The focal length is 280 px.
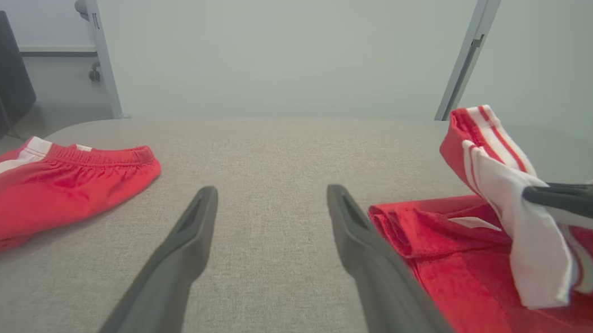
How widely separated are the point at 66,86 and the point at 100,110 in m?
0.591

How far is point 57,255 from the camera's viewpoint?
0.705 ft

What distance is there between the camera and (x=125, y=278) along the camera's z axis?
8.10 inches

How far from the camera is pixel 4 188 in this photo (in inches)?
8.35

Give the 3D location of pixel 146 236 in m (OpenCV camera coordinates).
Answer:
(-0.136, 0.063, 0.239)

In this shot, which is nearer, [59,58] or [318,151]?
[318,151]

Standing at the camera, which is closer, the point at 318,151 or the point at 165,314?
the point at 165,314

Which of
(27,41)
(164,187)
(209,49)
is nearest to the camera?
(164,187)

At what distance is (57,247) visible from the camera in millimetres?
221

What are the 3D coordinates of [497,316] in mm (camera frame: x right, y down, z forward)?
(152, 114, 209)

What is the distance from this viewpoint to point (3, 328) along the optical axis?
0.543 ft

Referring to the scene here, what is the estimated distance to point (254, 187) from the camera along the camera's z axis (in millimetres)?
308

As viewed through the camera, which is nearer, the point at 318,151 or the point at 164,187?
the point at 164,187

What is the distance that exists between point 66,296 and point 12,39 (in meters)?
1.778

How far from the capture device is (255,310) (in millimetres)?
200

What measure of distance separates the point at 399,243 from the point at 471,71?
2.681ft

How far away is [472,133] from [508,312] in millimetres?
141

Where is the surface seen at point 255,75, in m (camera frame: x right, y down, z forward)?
(-0.113, -0.253, 0.769)

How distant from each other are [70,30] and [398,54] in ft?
9.353

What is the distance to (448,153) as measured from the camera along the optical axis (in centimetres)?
24.5

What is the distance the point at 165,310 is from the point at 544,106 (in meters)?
1.257

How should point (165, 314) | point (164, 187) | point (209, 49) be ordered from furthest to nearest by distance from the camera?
1. point (209, 49)
2. point (164, 187)
3. point (165, 314)

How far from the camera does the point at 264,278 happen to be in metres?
0.219
